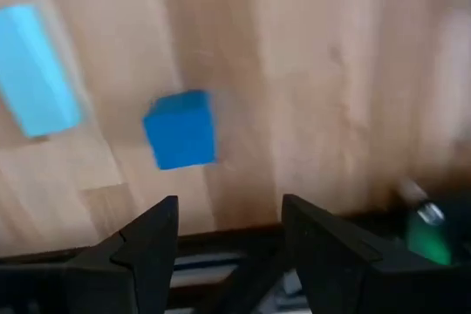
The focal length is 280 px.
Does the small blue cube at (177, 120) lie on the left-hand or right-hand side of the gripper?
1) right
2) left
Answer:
2)
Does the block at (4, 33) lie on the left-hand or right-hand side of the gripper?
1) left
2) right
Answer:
1)
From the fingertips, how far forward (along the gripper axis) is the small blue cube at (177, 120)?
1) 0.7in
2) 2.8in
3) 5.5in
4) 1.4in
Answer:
4)
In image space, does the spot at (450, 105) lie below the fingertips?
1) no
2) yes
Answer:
1)
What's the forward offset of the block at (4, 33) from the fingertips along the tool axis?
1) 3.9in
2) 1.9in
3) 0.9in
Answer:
2)
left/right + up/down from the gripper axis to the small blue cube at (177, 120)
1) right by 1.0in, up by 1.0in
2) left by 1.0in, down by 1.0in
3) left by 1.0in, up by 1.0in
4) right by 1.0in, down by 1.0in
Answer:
3)
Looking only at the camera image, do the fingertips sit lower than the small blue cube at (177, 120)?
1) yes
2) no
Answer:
1)
